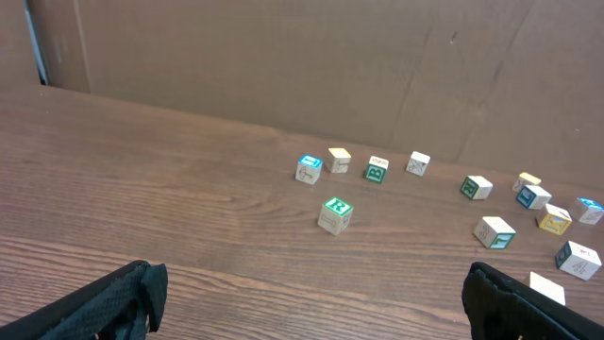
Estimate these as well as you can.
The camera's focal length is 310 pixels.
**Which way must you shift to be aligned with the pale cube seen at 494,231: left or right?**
right

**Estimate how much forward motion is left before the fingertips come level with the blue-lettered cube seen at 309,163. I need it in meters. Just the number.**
0.338

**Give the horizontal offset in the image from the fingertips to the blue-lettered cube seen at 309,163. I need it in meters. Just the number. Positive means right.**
0.009

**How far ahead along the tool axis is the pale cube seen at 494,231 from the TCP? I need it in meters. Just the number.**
0.247

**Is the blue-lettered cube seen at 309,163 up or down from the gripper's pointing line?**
down

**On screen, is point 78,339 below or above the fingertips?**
below

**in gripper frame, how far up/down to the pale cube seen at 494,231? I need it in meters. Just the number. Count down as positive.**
0.169

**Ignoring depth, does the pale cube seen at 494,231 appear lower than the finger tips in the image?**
no

